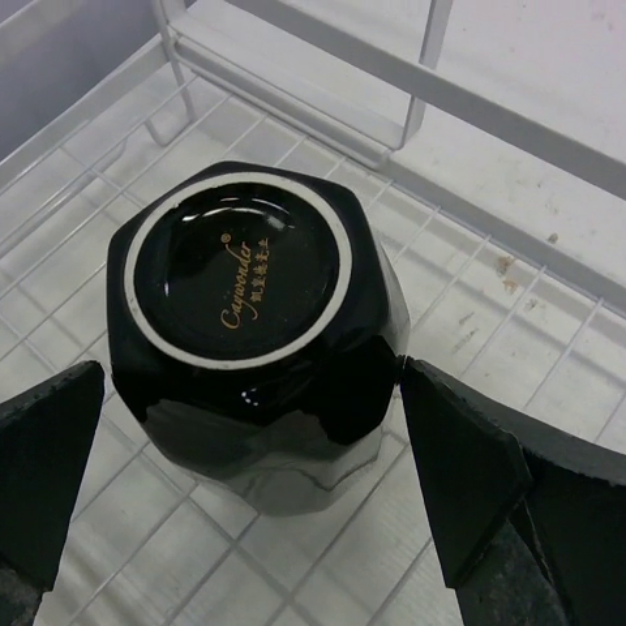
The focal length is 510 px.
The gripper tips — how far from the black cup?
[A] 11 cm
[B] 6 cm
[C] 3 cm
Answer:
B
